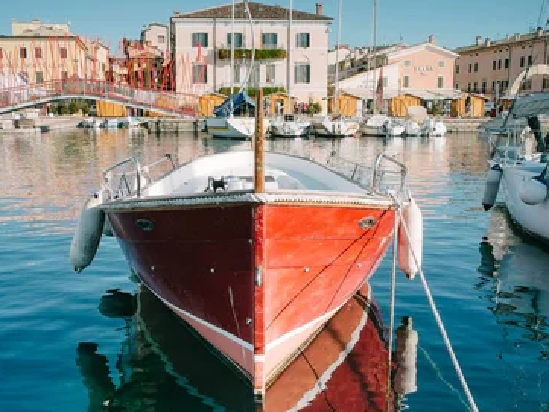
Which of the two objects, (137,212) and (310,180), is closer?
(137,212)

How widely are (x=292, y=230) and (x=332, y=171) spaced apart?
14.8ft

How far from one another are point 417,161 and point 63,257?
2215cm

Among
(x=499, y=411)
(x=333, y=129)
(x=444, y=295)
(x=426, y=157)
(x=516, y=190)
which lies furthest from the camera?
(x=333, y=129)

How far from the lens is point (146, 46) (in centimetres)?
7571

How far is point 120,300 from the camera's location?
878 cm

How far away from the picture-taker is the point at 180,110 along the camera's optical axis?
182ft

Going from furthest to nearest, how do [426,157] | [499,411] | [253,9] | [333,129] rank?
[253,9], [333,129], [426,157], [499,411]

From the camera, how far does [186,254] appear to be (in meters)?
5.96

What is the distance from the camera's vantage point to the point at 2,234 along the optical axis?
12.6 m

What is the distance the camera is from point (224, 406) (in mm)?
5596

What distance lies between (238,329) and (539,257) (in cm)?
780

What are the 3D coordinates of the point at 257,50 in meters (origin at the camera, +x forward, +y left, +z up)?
(54.82, 1.56, 14.19)

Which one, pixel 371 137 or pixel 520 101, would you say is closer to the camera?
pixel 520 101

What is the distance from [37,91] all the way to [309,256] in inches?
2144

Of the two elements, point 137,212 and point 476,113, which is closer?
point 137,212

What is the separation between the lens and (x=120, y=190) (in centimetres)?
887

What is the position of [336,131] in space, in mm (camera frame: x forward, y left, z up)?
(46070, -4764, 5712)

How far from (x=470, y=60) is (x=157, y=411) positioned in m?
80.7

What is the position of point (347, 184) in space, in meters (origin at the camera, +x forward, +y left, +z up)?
(8.93, -1.08, 0.32)

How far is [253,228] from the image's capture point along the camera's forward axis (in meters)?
5.16

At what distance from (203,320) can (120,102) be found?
48.2 meters

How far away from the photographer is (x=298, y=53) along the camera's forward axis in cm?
5805
